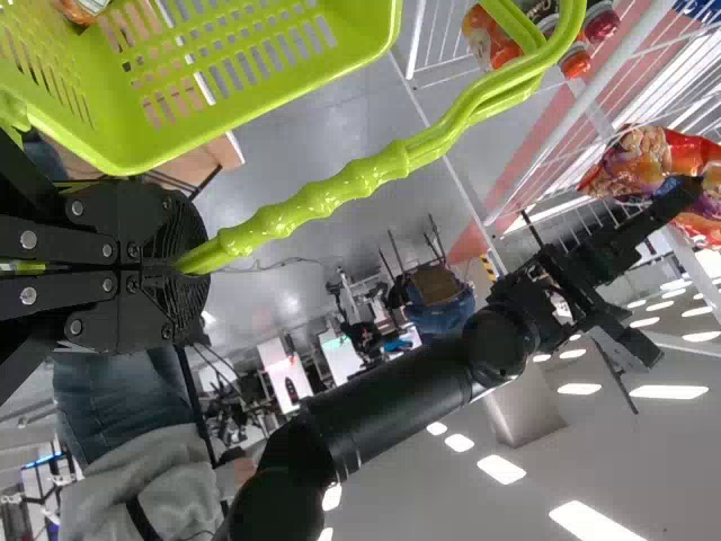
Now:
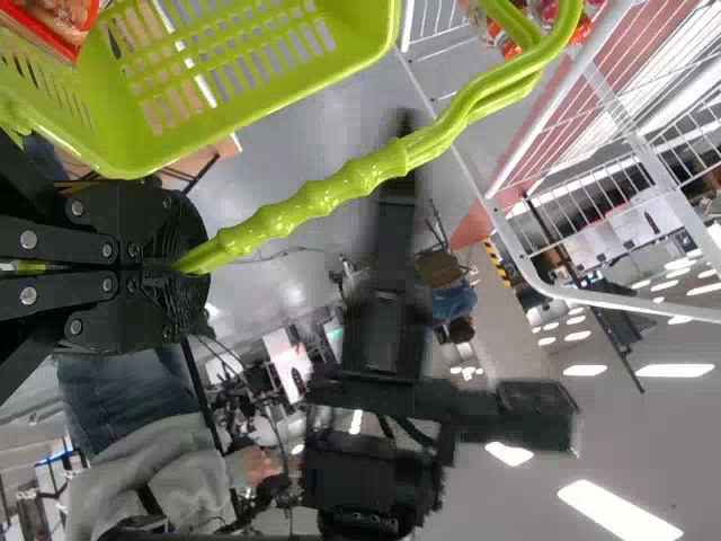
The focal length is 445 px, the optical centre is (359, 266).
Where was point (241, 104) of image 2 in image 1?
moved
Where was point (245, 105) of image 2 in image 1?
moved
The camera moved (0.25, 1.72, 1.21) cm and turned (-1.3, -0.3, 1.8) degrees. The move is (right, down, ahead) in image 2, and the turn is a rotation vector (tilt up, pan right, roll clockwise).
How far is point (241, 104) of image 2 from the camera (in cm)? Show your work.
In image 1: it moved, so can't triangulate
Estimated depth: about 32.3 cm
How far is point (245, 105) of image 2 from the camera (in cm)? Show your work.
In image 1: it moved, so can't triangulate
Estimated depth: about 32.2 cm
